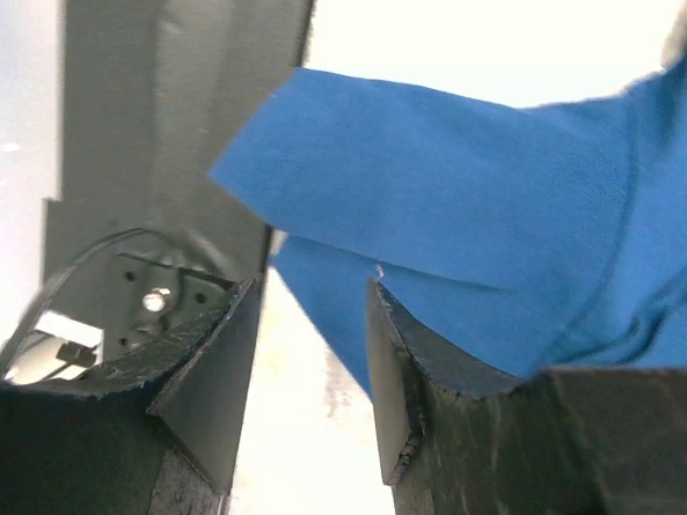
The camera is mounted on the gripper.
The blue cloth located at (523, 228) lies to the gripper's right.
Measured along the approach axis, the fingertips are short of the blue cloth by 1.1 in.
